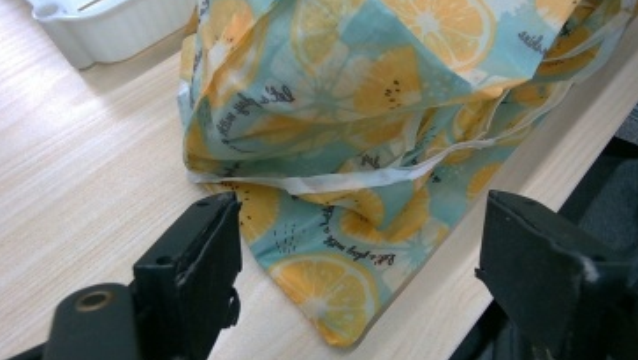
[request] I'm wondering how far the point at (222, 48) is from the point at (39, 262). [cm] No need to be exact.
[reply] ~14 centimetres
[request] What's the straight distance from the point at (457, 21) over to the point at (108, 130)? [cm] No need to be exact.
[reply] ~19 centimetres
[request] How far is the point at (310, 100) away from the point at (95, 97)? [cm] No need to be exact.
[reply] ~17 centimetres
